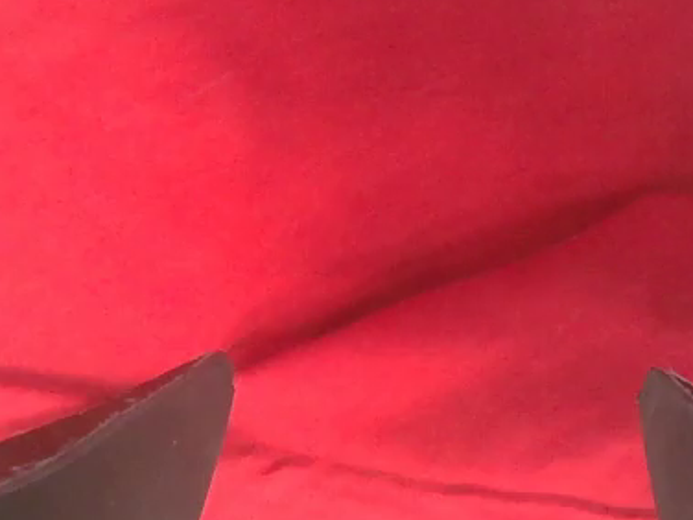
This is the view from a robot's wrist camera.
[request] Estimate how far point x=277, y=397 lies from point x=400, y=294 in the physical scene. No need to be exact. Tell me briefly.
[reply] Around 7 centimetres, point to point.
[request] Can you tell if point x=4, y=334 is closer to the camera than point x=185, y=54? Answer yes or no.
[reply] no
[request] Report the depth difference of point x=400, y=294 with respect to point x=448, y=6. No need to be exact. Tell me briefly.
[reply] Point x=400, y=294 is farther by 5 centimetres.
[request] Which of point x=277, y=397 or point x=316, y=26 is the shorter distance from the camera? Tell me briefly.
[reply] Point x=316, y=26 sits closer.
[request] How far apart, point to point, are point x=185, y=54 and point x=382, y=327? No need to be exact. Tell me briefly.
[reply] They're about 9 centimetres apart.
[request] Need depth of point x=382, y=327 from the camera. No need to be exact. Tell me briefly.
[reply] Close to 22 centimetres.
[request] Distance between point x=4, y=334 and point x=316, y=26 please
No need to be exact. Tell me briefly.
[reply] roughly 19 centimetres
